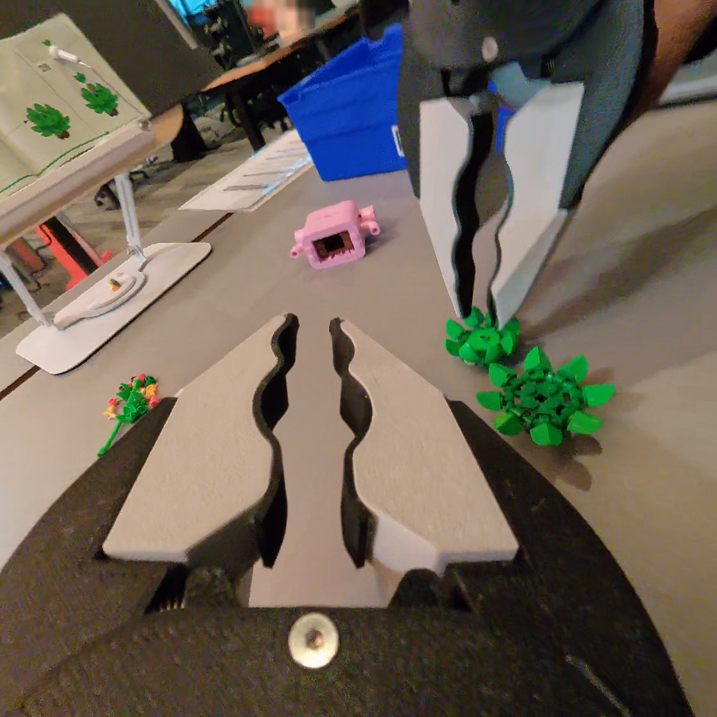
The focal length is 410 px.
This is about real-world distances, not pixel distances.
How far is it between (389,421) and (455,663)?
4.7 cm

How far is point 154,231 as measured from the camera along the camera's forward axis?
0.612 metres

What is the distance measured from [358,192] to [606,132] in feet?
1.121

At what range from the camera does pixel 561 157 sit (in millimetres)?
158

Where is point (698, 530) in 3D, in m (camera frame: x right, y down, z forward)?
(0.113, 0.059, 0.151)

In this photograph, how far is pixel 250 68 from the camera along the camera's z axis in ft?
6.399

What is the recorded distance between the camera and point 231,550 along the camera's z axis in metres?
0.065

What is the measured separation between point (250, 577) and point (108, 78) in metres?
0.455

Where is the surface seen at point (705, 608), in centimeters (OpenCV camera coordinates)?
(10.4, 7.6, 13.6)

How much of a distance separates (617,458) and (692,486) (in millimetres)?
23

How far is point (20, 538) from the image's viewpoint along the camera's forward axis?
9.21 inches

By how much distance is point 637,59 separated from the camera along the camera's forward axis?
0.136 metres

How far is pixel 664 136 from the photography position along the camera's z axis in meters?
0.341

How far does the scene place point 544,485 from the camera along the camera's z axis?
79 millimetres

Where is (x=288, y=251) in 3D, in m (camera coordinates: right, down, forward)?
(-0.075, -0.106, 0.408)

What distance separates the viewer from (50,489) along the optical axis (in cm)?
25.8
